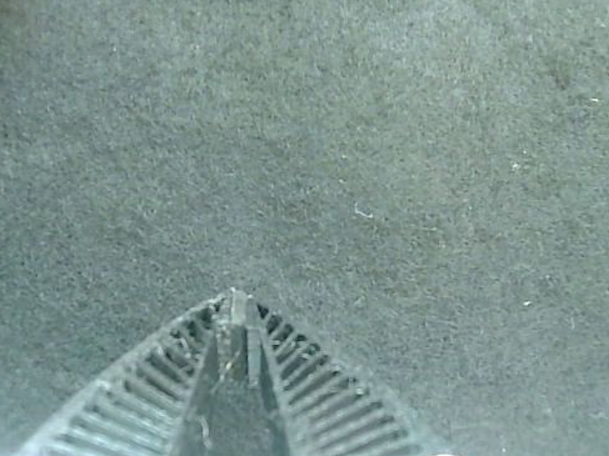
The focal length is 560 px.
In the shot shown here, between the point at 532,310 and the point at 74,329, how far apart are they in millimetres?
110

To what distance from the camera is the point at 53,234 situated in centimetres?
13.8

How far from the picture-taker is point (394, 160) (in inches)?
5.58

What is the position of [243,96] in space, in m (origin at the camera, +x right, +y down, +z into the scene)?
(-0.016, -0.034, 0.143)

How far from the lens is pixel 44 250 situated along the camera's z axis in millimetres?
137

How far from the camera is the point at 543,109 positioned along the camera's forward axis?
0.473 feet

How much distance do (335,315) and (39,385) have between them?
2.87 inches

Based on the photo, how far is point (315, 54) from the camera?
14.5 cm

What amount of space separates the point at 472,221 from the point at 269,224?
50 millimetres

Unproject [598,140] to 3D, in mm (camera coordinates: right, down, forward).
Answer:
(73, -22, 143)

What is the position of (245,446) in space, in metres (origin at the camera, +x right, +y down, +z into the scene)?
(-0.014, 0.050, 0.130)

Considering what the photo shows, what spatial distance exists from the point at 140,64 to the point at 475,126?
0.284 feet

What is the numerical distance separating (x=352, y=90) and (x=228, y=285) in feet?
0.19

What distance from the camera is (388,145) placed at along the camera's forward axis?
142 mm

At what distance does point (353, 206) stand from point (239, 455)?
0.07 meters

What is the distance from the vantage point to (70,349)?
13.4cm

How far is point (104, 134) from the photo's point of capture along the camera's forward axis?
141 mm

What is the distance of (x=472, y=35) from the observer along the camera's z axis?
146 mm
